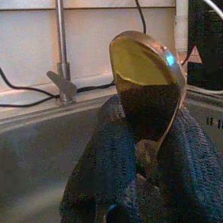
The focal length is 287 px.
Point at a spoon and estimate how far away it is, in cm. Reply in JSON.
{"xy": [147, 84], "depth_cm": 7.4}
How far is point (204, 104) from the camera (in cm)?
60.9
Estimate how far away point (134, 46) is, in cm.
7.3
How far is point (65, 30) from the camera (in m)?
0.637
